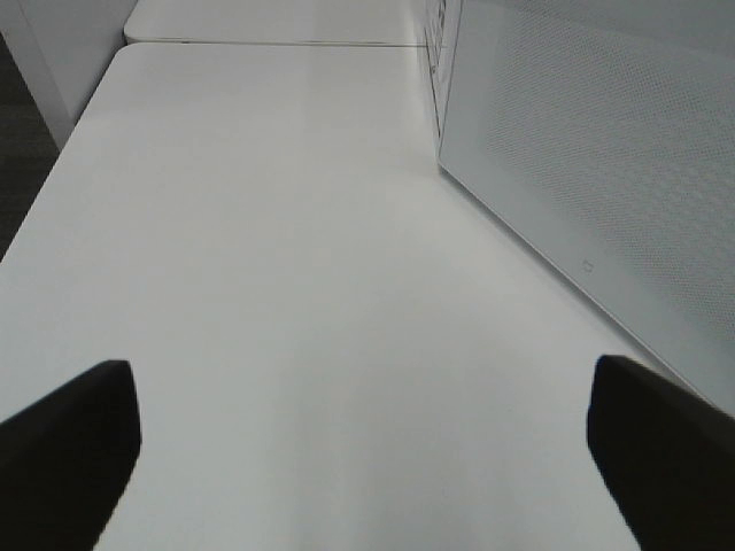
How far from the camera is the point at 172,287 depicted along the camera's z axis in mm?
437

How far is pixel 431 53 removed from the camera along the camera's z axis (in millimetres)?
627

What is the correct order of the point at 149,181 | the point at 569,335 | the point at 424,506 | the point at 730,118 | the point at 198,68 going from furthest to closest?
the point at 198,68 → the point at 149,181 → the point at 569,335 → the point at 424,506 → the point at 730,118

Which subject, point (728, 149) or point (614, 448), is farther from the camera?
point (728, 149)

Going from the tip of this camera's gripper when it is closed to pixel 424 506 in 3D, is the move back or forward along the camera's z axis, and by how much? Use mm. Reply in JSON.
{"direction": "forward", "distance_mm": 211}

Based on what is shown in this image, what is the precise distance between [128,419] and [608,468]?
97 mm

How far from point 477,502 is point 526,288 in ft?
0.56

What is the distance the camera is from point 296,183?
521 mm

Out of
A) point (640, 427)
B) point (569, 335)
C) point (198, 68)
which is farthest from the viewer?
point (198, 68)

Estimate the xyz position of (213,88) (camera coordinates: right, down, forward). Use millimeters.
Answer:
(-166, -176, 620)

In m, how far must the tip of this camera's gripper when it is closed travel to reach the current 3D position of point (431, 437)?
0.26

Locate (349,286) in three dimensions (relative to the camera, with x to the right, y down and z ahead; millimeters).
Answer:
(-12, 28, 442)

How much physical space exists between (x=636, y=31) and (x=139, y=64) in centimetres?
53.6

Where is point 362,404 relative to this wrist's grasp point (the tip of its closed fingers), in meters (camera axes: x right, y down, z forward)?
(-0.002, 0.070, 0.254)

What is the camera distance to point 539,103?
394mm

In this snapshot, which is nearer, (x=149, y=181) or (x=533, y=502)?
(x=533, y=502)

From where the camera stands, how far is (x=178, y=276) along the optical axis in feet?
1.46

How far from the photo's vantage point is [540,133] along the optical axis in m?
0.40

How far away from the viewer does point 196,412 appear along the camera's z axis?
369 mm

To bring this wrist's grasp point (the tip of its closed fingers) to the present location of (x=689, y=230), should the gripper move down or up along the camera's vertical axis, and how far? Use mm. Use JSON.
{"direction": "up", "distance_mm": 43}

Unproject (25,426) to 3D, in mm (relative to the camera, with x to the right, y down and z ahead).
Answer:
(-53, 27, 89)

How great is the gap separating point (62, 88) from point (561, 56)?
1.540 ft

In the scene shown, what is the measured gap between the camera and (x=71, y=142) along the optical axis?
555mm

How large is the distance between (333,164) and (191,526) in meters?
0.33

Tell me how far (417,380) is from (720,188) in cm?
21.3

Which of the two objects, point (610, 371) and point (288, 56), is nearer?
point (610, 371)

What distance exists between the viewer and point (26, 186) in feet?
4.88
